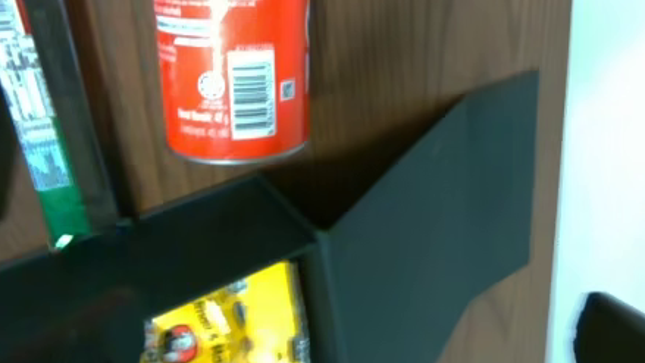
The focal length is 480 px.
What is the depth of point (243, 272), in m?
0.208
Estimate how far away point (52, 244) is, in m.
0.230
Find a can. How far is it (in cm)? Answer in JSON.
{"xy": [229, 27], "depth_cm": 18.5}
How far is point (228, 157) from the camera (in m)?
0.203
